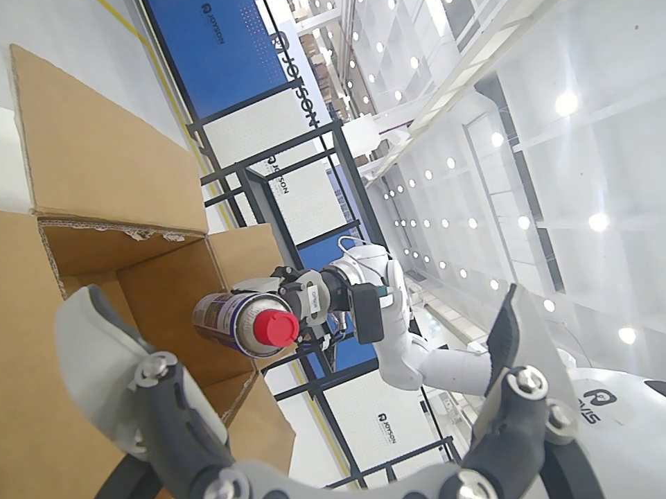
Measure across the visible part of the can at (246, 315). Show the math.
Actual span ≈ 5.7 cm
Endpoints: (246, 292), (246, 354)
Span in pixels = 354 − 292 = 62 px
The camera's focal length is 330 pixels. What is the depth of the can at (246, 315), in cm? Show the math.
Distance = focal length × actual span / span in pixels = 330 × 5.7 / 62 = 30.3 cm
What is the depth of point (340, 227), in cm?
319.7
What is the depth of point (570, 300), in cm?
502.1
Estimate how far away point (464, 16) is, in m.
4.473
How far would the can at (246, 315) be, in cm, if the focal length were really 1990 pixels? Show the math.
Distance = focal length × actual span / span in pixels = 1990 × 5.7 / 62 = 183.0 cm
